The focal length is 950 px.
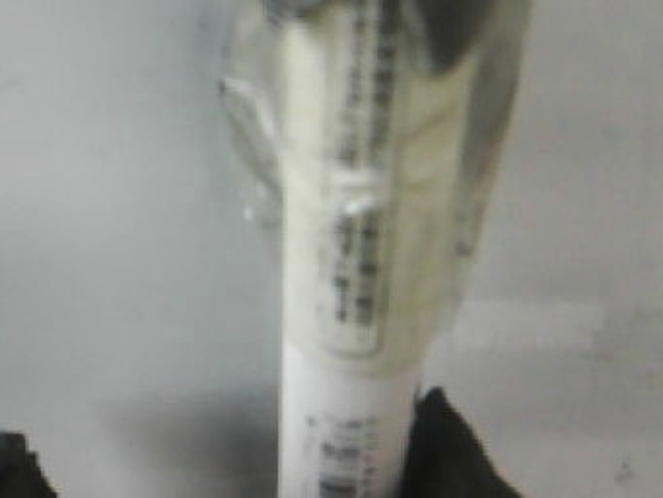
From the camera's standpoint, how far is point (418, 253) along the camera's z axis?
0.08 m

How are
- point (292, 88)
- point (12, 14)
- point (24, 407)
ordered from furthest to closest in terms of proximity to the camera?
1. point (24, 407)
2. point (12, 14)
3. point (292, 88)

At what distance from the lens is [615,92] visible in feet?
0.35

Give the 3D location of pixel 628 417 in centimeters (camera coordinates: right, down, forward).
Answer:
(4.0, 2.3, 13.4)

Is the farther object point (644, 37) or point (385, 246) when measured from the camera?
point (644, 37)

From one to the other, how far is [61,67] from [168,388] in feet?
0.15

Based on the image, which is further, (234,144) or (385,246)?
(234,144)

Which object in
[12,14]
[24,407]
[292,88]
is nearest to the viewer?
[292,88]

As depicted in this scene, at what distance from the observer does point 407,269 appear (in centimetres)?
8.3

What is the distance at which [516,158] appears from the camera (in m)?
0.11

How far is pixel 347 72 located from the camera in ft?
0.23

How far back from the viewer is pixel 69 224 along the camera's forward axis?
11.0 cm

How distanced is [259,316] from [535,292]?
0.112 ft

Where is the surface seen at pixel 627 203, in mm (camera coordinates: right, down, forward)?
(34, -5, 115)

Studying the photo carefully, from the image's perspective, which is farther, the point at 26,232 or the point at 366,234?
the point at 26,232

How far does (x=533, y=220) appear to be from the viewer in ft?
0.38

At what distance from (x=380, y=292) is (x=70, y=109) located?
0.04 meters

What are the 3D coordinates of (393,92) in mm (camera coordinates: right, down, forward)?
(4, -11, 71)

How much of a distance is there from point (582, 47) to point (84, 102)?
53 millimetres

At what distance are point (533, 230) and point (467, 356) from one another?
0.02 meters

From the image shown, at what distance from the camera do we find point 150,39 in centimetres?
9.9

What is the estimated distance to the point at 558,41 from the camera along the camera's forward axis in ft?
0.34
